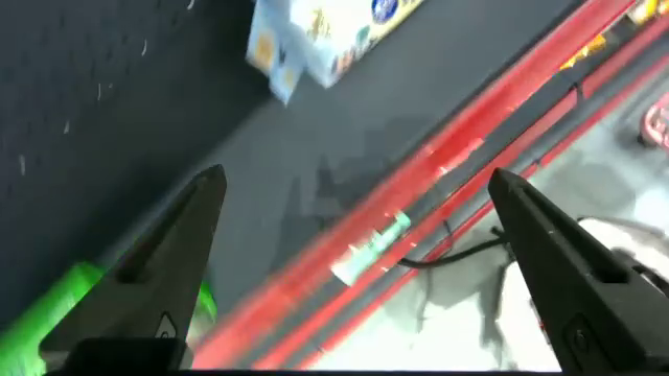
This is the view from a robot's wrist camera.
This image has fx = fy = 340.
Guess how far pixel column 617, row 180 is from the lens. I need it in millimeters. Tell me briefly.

From the viewpoint of this photo, pixel column 617, row 180 is 1139 mm away.

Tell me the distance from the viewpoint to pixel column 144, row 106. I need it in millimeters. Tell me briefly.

The z-distance from the camera to pixel column 144, row 106 is 415 mm.

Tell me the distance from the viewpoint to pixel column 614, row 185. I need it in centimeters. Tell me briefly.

The estimated depth of pixel column 614, row 185 from the camera is 113.6 cm.

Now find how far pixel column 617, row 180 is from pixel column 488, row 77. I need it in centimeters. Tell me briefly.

Taking depth into account, pixel column 488, row 77 and pixel column 617, row 180 are 118.2 cm apart.

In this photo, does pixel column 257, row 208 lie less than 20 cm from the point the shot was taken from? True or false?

False

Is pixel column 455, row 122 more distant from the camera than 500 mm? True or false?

False

